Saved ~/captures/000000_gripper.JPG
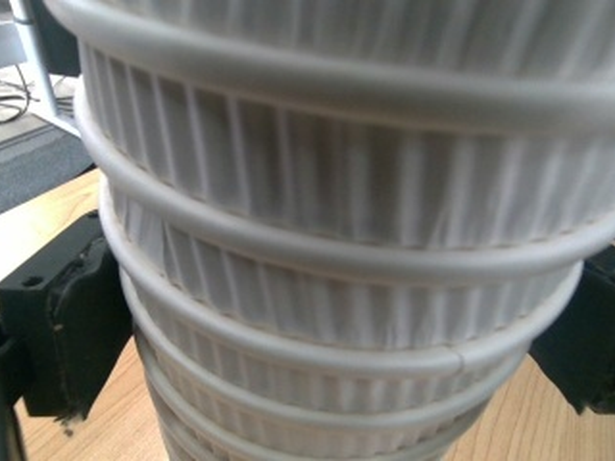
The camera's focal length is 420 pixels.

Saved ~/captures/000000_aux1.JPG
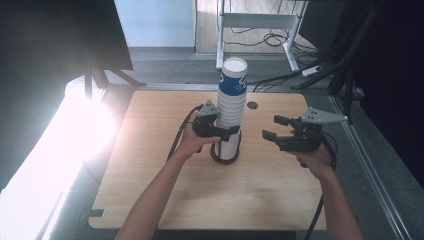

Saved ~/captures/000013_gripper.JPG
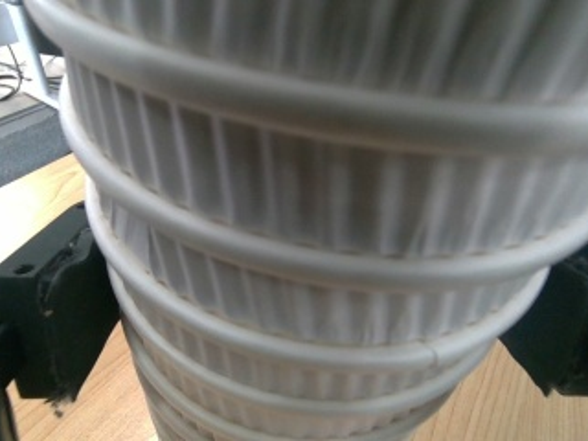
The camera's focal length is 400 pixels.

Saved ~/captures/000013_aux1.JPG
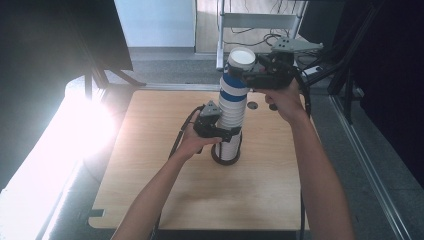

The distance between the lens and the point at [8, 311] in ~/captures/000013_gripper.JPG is 6 centimetres.
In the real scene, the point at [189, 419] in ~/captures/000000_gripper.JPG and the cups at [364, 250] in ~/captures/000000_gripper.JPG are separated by 5 centimetres, point to point.
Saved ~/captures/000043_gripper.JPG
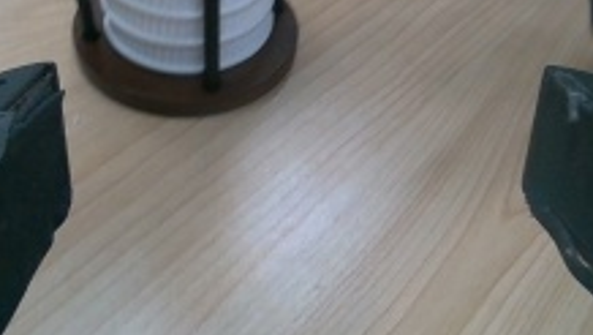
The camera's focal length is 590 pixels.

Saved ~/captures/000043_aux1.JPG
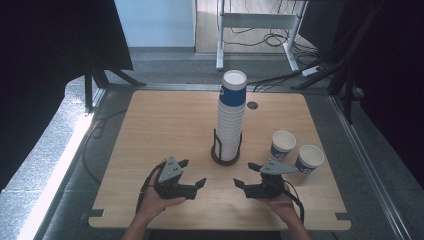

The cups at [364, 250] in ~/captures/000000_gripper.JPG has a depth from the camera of 4 centimetres.
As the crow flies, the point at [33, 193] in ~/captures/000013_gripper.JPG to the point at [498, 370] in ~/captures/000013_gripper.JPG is 41 centimetres.
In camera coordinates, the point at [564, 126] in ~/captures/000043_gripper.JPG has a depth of 8 centimetres.
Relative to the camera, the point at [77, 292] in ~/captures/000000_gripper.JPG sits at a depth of 7 centimetres.
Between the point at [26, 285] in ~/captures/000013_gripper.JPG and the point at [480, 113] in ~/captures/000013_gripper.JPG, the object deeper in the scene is the point at [26, 285] in ~/captures/000013_gripper.JPG.
